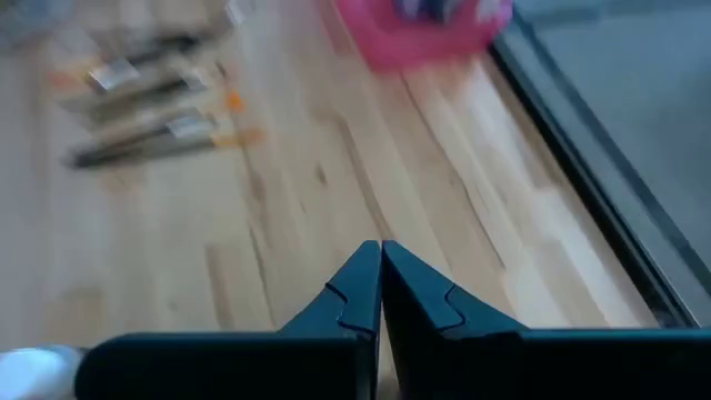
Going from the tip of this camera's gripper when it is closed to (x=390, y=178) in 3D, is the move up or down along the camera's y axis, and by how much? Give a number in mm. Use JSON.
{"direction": "up", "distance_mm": 38}

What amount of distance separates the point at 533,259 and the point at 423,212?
0.400 ft

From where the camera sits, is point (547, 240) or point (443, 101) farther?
point (443, 101)

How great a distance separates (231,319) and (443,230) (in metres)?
0.220

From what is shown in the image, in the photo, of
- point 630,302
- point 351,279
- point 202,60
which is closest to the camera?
point 351,279

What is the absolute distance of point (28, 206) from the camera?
13.21 inches

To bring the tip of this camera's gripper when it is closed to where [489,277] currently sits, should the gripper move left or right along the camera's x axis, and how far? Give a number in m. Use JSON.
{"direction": "right", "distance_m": 0.124}

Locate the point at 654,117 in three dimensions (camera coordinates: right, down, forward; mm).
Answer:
(1383, -362, 1640)

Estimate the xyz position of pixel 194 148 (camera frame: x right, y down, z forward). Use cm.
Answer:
(-16.8, -5.1, 38.2)

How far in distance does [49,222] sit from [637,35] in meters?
2.520

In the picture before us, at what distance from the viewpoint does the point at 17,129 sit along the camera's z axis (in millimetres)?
368

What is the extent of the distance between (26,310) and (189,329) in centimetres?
13.4

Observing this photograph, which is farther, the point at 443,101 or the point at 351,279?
the point at 443,101

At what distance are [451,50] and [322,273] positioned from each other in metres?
0.324

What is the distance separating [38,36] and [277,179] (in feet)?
1.120

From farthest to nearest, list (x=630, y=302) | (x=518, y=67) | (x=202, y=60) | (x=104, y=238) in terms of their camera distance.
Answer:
(x=518, y=67)
(x=202, y=60)
(x=630, y=302)
(x=104, y=238)

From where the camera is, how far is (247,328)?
12.28 inches

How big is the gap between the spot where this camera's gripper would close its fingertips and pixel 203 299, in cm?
26.4

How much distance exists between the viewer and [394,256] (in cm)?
9.3

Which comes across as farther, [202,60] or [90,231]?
[202,60]

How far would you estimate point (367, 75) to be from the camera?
1.492 feet

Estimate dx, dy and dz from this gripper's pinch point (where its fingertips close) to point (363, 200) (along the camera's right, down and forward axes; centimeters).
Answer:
(0.0, -1.4, 26.9)

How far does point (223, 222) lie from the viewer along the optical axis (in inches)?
13.81

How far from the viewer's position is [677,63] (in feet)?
5.969

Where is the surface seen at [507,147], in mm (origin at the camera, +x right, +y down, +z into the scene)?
(183, -58, 429)

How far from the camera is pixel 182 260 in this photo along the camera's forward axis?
33.1 cm

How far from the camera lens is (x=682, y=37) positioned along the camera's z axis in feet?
6.306
